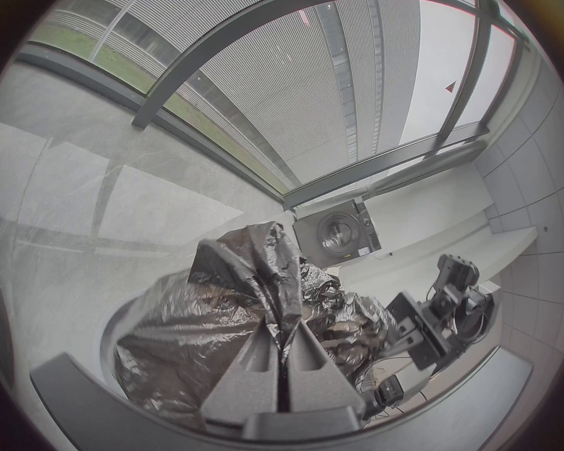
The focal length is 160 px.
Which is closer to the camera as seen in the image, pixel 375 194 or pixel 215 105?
pixel 215 105

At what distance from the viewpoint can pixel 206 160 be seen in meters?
0.742

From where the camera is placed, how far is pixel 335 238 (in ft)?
5.220

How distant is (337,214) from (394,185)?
2.335ft

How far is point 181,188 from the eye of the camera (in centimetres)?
55.1

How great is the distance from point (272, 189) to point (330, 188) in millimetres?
524

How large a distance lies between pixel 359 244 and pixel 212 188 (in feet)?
4.395

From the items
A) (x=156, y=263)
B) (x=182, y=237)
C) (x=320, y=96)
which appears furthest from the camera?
(x=320, y=96)

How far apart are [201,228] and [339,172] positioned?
122.6 centimetres

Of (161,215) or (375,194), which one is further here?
(375,194)

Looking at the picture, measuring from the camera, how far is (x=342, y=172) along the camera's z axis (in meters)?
1.327

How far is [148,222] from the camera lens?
0.399 m

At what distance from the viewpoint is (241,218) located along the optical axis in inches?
34.63

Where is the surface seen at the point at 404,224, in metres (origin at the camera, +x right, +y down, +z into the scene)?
(1.389, -0.017, 1.517)

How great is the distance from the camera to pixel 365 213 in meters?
1.413

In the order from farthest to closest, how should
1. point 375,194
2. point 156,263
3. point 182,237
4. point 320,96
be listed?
point 375,194, point 320,96, point 182,237, point 156,263

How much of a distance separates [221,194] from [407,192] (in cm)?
186.7

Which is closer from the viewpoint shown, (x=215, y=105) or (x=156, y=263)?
(x=156, y=263)

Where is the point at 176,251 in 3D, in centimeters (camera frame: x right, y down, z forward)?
(-35.0, 8.6, 46.0)

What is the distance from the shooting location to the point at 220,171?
823 mm

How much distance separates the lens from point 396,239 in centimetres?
156.9

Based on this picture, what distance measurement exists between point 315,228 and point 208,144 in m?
1.252

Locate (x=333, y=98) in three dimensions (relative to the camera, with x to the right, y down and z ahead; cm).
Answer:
(28.0, -68.4, 68.5)
